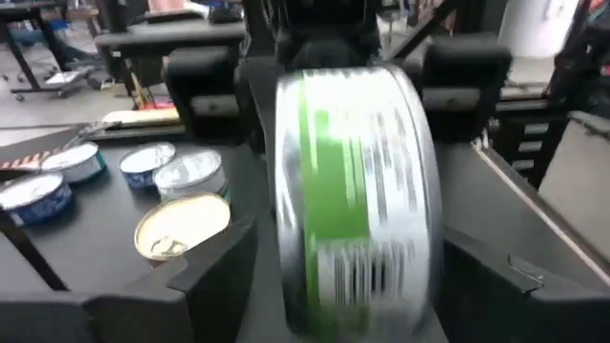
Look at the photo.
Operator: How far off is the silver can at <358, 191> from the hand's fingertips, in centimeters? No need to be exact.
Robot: The fingertips are 4 cm from the silver can at <358, 191>.
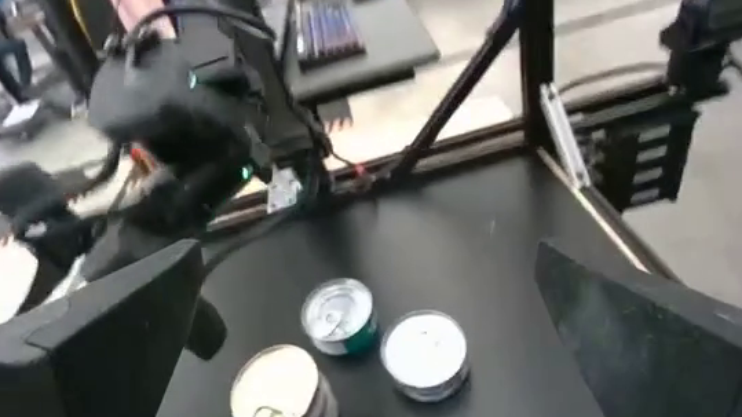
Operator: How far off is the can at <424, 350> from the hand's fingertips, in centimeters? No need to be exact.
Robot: The fingertips are 38 cm from the can at <424, 350>.
